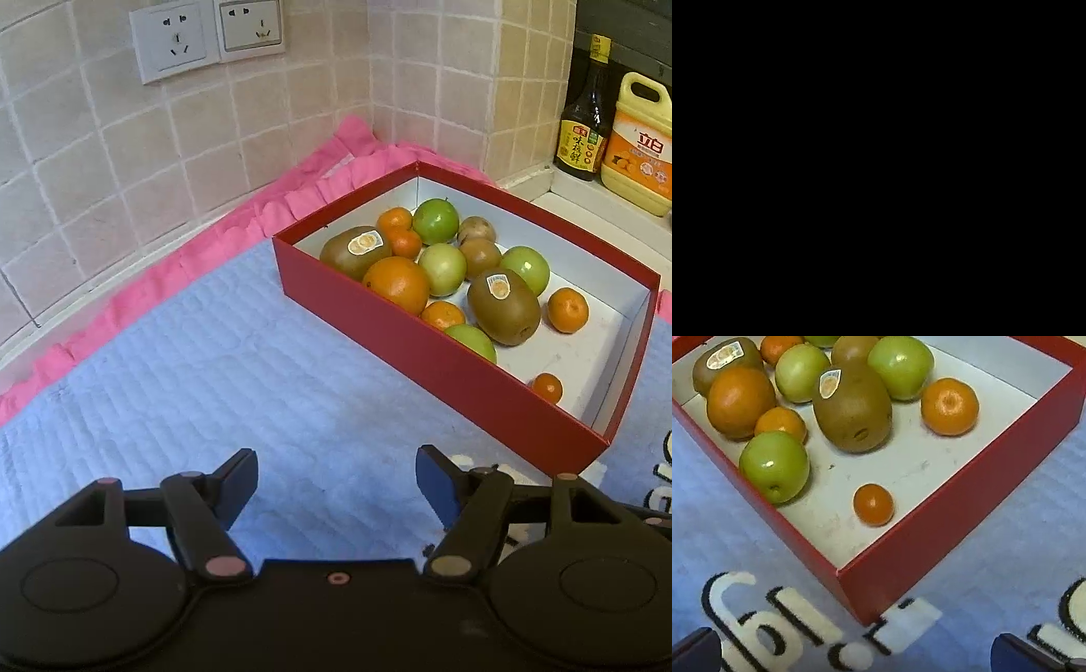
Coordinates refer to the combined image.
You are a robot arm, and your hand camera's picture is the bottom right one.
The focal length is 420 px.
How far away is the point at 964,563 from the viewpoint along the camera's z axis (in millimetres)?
240

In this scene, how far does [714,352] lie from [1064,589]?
1.080 feet

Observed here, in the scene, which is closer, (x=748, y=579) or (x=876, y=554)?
(x=876, y=554)

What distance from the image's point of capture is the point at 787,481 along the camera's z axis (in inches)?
10.23

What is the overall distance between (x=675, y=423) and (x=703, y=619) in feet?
0.692

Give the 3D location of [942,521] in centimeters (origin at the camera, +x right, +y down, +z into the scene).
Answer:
(3.2, 0.9, 21.4)

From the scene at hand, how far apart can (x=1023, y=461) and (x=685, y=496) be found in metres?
0.246

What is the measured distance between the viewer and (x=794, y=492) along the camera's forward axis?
10.55 inches

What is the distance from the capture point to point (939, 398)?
0.283 meters

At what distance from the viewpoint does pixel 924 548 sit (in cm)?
21.7

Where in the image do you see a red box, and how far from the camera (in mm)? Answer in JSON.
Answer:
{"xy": [969, 495], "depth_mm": 219}

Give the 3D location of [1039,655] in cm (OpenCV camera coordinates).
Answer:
(4.4, 4.0, 10.2)

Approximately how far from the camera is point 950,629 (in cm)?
21.8

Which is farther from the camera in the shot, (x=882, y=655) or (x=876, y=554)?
(x=882, y=655)

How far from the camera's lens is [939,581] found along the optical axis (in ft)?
0.774

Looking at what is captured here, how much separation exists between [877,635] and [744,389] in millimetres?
203

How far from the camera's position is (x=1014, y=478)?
252mm

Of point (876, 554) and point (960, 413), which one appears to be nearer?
point (876, 554)
